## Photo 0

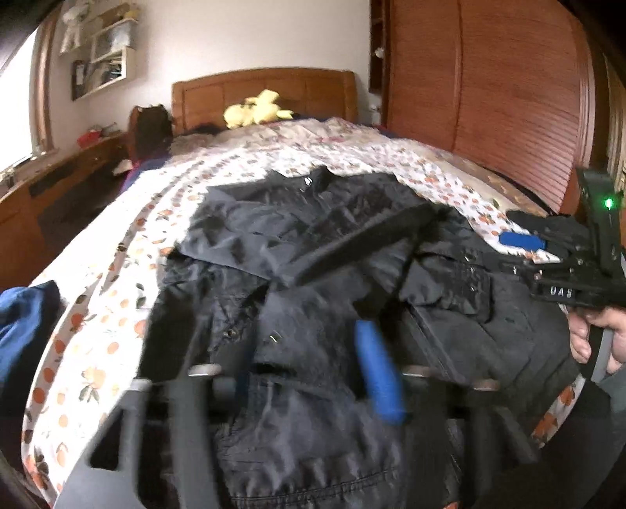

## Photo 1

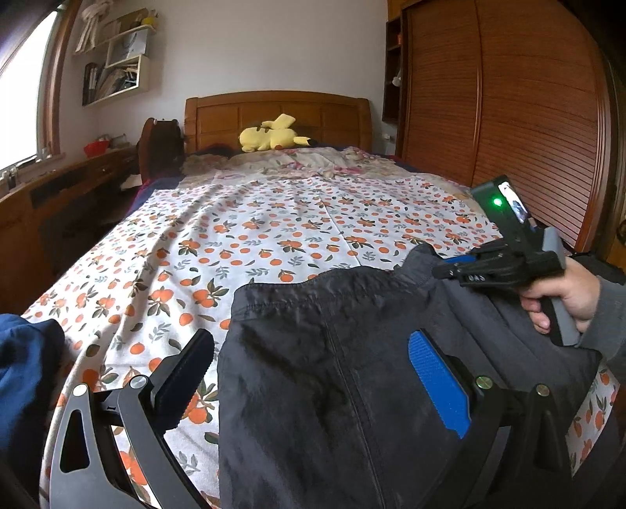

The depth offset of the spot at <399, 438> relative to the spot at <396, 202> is -0.611 metres.
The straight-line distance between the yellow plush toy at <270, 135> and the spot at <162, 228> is 1.202 metres.
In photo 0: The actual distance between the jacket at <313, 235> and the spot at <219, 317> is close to 0.174 metres.
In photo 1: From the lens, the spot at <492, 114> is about 0.740 metres away.
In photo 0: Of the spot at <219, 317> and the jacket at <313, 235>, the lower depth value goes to the spot at <219, 317>.
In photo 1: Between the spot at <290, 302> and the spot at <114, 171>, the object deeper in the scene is the spot at <114, 171>.
